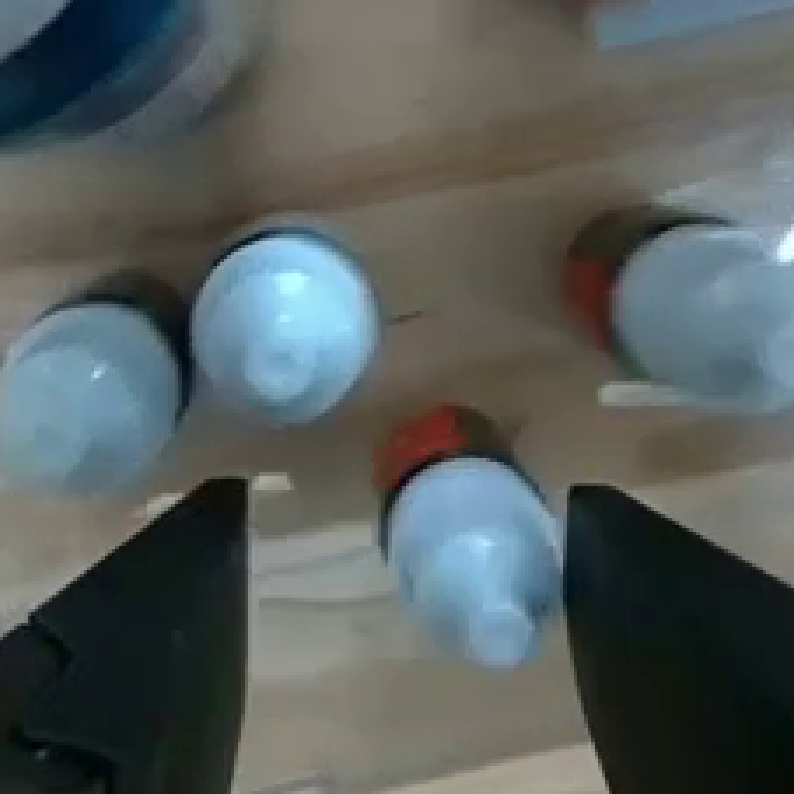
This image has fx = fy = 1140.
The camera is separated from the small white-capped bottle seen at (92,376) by 10.4 cm.
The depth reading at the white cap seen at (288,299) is 10.3 cm.
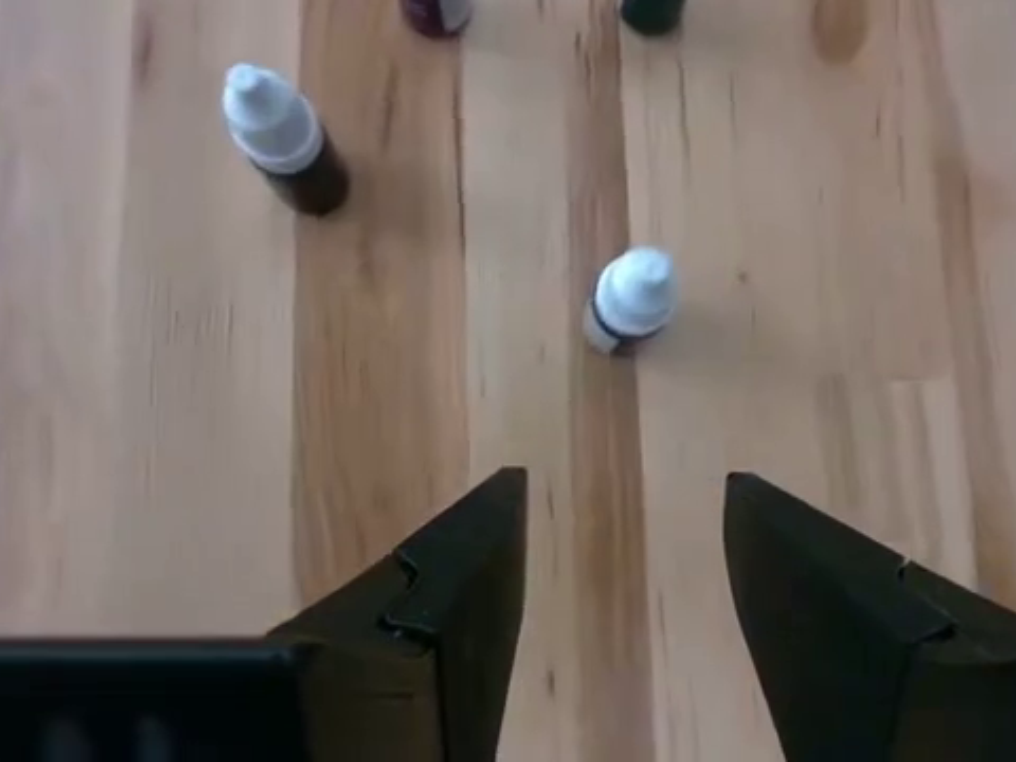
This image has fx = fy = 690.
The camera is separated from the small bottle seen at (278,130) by 14.2 cm.
